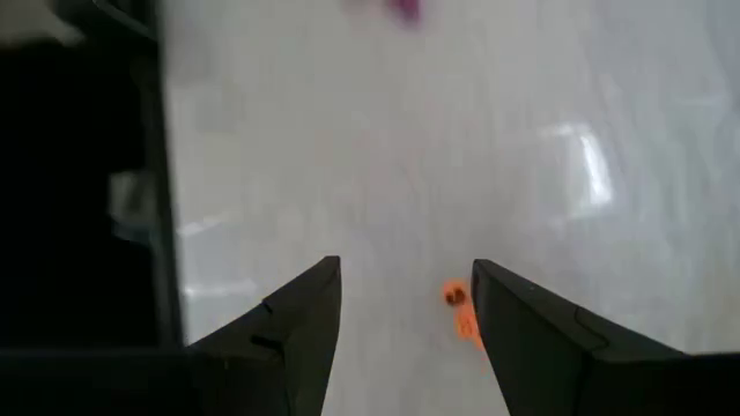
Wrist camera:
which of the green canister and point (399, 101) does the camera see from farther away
no green canister in view
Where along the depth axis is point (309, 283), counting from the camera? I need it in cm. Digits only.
8.6
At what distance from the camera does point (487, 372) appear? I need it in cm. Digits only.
15.7
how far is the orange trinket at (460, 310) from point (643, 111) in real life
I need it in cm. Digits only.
11.6
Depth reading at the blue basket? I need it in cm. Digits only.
blue basket not visible
